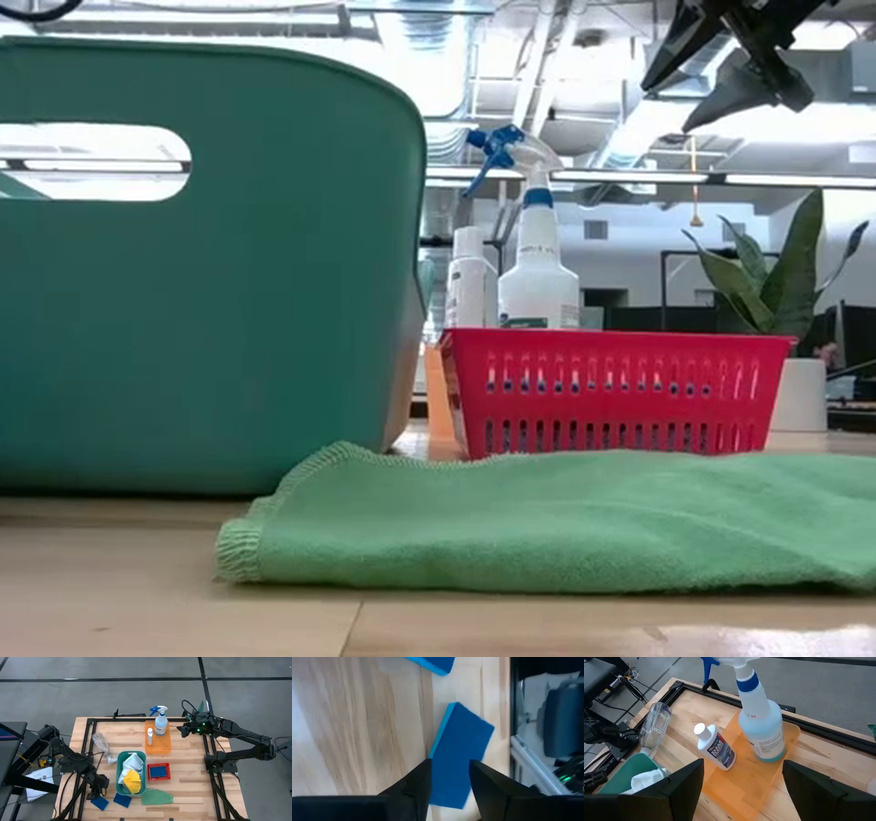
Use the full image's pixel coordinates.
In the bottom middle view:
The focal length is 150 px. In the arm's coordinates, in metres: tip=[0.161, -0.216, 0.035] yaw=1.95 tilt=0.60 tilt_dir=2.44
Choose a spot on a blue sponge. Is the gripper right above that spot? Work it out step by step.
Blue sponge: pixel (460, 762)
Where the gripper would land: (423, 755)
Error right in the picture ≈ 0.032 m
Error up in the picture ≈ -0.007 m
Picture right, in the arm's axes = (cos(yaw), sin(yaw)) = (cos(1.95), sin(1.95)) = (-0.370, 0.929)
Picture up, in the arm's axes = (-sin(yaw), cos(yaw)) = (-0.929, -0.370)
Move = error right · picture right + error up · picture up = 0.032 · (-0.370, 0.929) + (-0.007) · (-0.929, -0.370) = (-0.005, 0.032) m
New position = tip + move = (0.161, -0.216) + (-0.005, 0.032) = (0.156, -0.184) m
Distance to move = √((-0.005)² + 0.032²) = 0.032 m
Lined up (within 0.02 m)? 0.032 ≥ 0.02, so no
